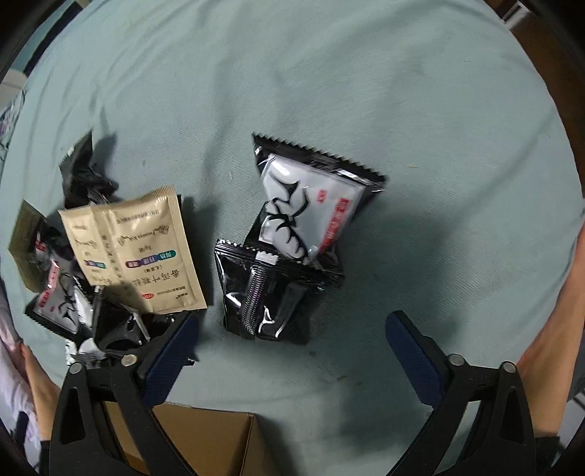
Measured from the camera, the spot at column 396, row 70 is 0.089 m away.
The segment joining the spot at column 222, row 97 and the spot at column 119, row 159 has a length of 0.081 m.
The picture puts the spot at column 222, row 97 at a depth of 0.102 m.
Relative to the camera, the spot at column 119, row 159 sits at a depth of 0.111 m.
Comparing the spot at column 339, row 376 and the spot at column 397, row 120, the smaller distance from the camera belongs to the spot at column 397, row 120.
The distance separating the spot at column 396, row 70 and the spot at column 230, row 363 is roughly 0.192 m.
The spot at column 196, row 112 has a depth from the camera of 0.104 m.
